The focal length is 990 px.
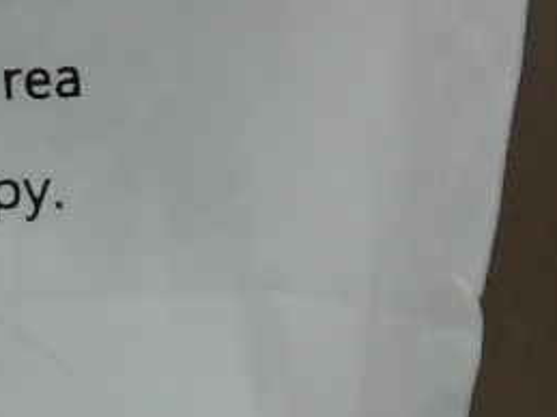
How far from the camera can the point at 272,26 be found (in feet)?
0.63

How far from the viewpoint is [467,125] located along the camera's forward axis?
0.618 ft

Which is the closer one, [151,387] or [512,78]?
[512,78]

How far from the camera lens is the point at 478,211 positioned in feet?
0.62

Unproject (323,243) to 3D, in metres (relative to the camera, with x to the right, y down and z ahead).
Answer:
(0.009, 0.007, 0.198)

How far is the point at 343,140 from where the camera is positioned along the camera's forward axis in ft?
0.64

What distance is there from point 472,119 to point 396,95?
15 millimetres

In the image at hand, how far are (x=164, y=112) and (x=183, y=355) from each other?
0.165 feet

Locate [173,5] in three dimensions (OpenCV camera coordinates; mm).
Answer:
(-21, -40, 195)

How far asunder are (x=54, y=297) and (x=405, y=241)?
0.07m

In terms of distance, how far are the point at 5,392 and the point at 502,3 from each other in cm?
13.0

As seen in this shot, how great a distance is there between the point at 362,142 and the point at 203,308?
4.7cm

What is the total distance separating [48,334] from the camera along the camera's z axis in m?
0.21

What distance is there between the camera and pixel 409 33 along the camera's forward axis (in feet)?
0.62

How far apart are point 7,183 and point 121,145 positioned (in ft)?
0.09

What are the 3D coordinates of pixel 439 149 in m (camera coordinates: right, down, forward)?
(0.031, -0.011, 0.190)

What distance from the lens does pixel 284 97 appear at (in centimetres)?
19.5

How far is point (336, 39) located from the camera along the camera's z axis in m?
0.19

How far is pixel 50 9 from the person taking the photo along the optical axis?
19.9 centimetres
